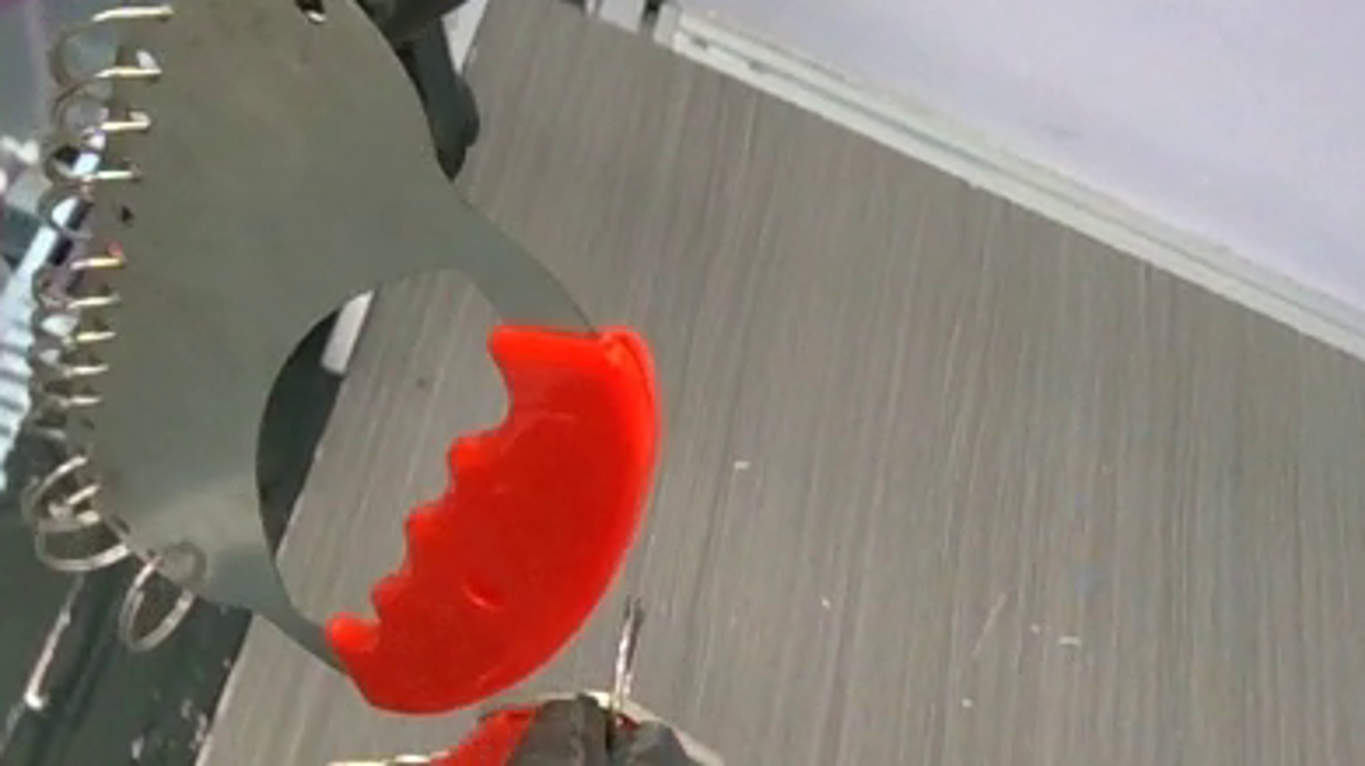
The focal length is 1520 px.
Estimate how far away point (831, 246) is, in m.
0.72
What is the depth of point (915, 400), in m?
0.70
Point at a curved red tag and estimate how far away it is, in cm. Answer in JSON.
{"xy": [509, 515], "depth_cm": 18.8}
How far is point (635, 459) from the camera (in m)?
0.18
